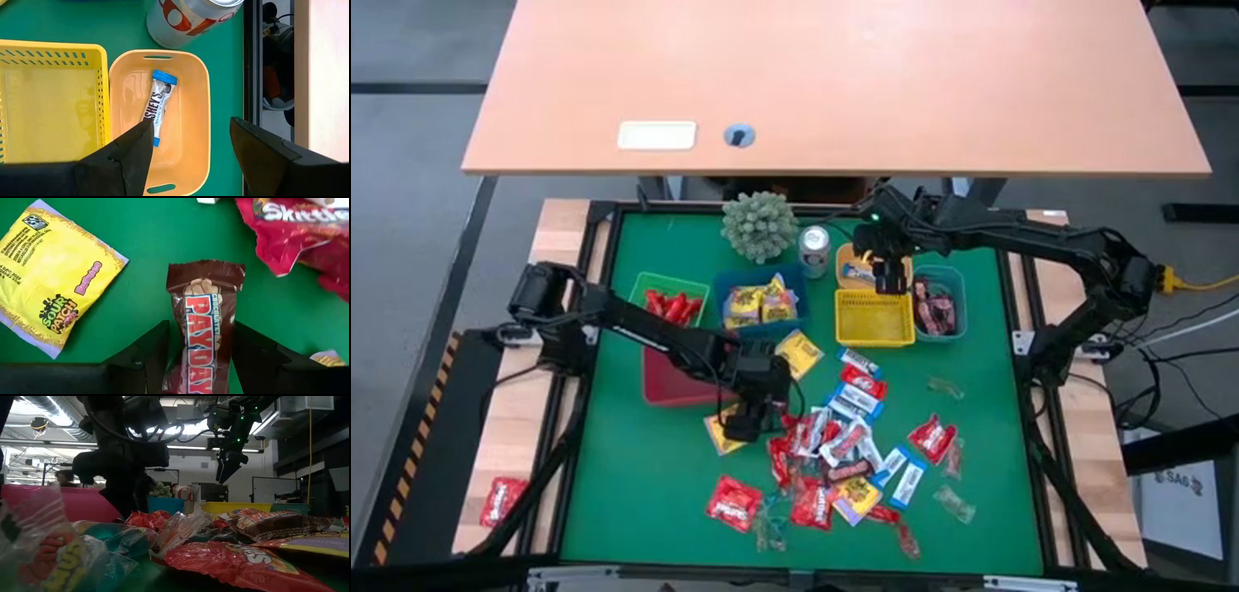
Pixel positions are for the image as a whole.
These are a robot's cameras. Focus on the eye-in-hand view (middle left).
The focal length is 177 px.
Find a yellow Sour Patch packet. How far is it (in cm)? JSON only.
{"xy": [52, 279], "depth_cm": 11.2}
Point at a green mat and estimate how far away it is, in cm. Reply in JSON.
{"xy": [142, 301], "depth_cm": 11.8}
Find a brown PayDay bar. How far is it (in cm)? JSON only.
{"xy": [203, 334], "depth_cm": 8.7}
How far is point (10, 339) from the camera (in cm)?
12.0
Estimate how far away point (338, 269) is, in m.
0.092
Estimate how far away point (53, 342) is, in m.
0.109
